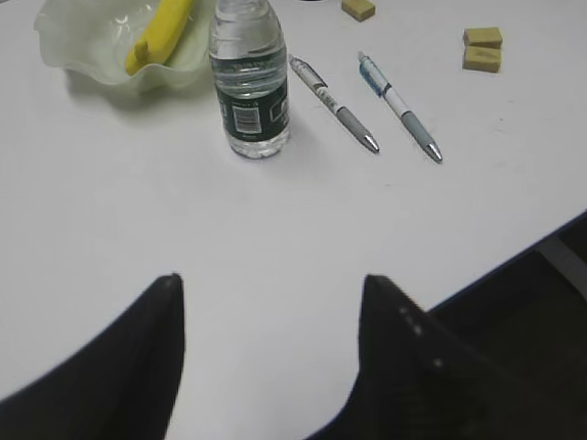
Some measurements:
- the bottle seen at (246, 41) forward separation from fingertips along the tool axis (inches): 10.1
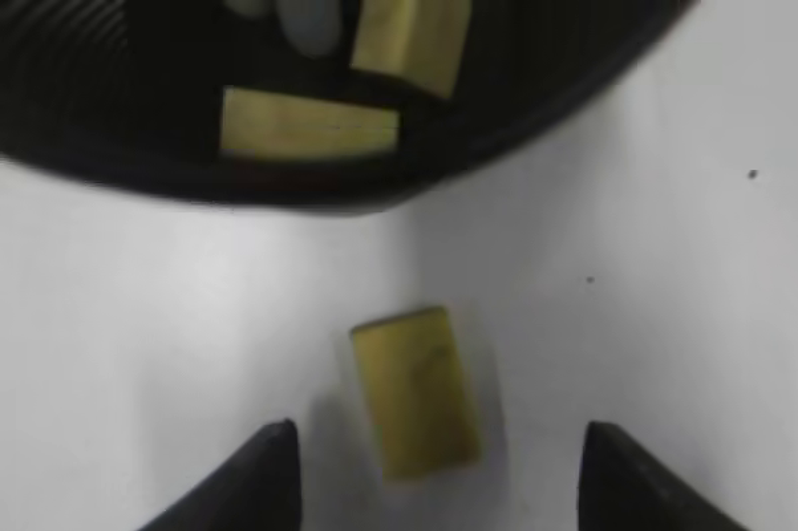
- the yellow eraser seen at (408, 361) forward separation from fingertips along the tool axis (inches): 0.9
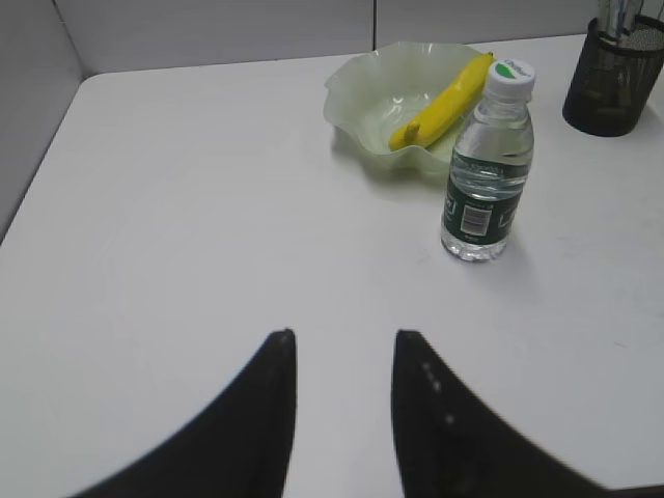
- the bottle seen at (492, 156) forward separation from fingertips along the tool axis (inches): 10.2
